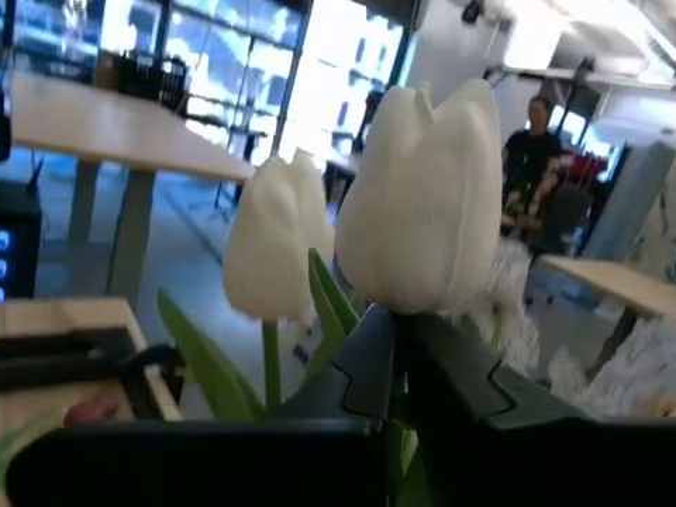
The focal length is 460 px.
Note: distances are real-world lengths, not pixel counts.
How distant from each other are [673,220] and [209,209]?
412.9 centimetres

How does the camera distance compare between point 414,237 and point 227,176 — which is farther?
point 227,176

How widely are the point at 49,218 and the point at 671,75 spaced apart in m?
5.434

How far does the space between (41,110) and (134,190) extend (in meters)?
0.458

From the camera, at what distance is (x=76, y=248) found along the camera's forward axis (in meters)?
2.560

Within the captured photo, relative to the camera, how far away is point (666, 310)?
1554 millimetres

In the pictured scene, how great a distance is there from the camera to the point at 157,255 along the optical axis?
291.0cm

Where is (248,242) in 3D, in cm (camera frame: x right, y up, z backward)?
(-2.4, 0.3, -12.8)

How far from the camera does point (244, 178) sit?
1.526 m

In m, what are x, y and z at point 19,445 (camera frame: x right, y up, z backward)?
(-0.268, -0.162, -0.398)

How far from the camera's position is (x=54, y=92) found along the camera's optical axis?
209.3 centimetres

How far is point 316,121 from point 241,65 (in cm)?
94.2

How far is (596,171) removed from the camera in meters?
4.101

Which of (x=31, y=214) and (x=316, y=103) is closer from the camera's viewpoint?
(x=31, y=214)

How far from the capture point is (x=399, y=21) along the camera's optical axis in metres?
4.827

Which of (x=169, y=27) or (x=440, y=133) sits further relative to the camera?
(x=169, y=27)

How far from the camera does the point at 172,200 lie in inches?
159.62

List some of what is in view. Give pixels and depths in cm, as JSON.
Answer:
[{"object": "white tulip", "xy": [426, 197], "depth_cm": 9.3}]
